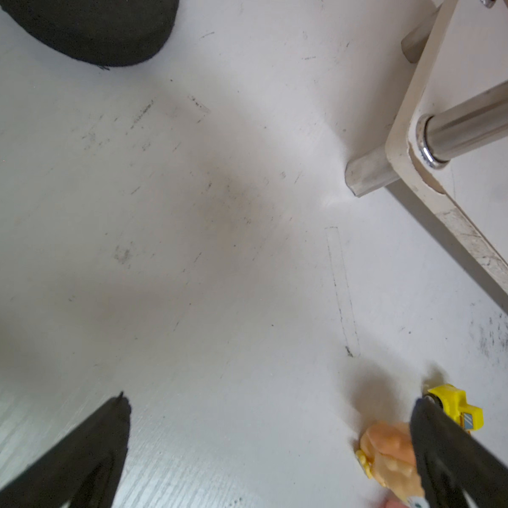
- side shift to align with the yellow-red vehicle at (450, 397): right by 14 cm
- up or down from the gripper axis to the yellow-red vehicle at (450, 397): down
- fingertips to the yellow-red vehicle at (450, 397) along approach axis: 9 cm
